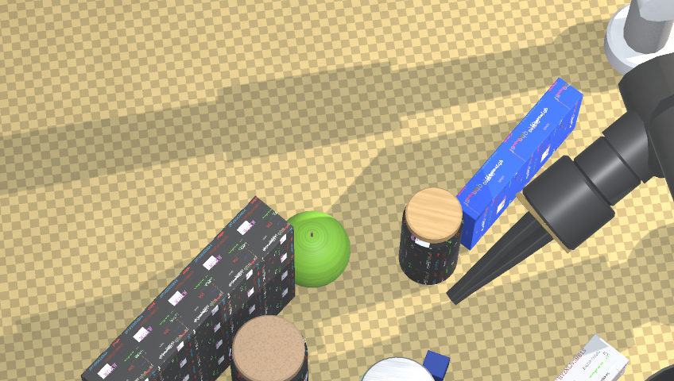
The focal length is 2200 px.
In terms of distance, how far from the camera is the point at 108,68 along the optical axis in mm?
2538

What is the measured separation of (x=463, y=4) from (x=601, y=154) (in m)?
0.381

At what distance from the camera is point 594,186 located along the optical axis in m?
2.262

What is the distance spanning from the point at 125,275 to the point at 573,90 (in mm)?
536

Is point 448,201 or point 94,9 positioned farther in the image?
point 94,9

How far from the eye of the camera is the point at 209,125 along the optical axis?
2.511 meters

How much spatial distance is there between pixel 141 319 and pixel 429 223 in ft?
1.081

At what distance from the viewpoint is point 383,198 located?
8.126 ft

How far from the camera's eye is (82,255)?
2446 millimetres

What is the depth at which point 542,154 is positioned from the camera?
2451 millimetres

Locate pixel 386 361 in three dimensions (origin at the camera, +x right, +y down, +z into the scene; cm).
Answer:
(5.1, 17.5, 224.5)

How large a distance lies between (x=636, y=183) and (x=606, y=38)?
309 mm

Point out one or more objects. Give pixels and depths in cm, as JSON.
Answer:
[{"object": "jar", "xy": [431, 236], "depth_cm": 231.3}, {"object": "cube", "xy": [436, 365], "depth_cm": 237.2}]

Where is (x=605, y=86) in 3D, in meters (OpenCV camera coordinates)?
(0.309, -0.119, 2.535)

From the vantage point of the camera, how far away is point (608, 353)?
2363mm

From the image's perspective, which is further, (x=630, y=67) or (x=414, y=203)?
(x=630, y=67)

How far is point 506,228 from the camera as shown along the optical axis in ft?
8.083
